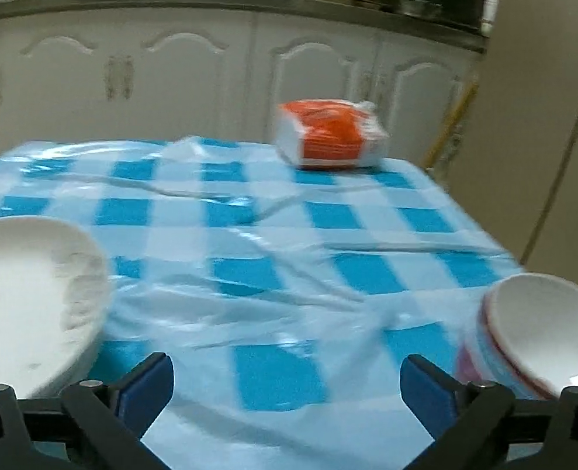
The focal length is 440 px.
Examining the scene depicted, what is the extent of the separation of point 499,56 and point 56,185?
39.84 inches

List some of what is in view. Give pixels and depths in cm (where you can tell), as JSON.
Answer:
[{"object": "table", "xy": [256, 260]}, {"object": "orange packet", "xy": [330, 132], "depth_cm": 44.8}]

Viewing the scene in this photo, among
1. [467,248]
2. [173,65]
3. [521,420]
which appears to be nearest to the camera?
[521,420]

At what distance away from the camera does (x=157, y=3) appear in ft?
3.044

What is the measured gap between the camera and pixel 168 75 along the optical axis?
102.5cm

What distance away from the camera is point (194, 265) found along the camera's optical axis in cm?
27.0

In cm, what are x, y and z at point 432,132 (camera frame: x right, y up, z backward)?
(43.8, 31.7, -127.2)

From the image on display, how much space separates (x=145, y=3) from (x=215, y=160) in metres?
0.753

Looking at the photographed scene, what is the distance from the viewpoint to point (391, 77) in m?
1.160

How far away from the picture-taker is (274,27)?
103.1 centimetres

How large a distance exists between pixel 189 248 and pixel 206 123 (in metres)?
0.888

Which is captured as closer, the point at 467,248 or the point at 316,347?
the point at 316,347

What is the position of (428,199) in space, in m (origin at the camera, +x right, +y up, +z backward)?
(0.139, 0.037, -0.423)

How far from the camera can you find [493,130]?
96.8 cm

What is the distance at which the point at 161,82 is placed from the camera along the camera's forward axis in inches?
40.49

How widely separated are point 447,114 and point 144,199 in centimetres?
114.7

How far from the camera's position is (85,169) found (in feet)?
1.197

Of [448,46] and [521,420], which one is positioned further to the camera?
[448,46]
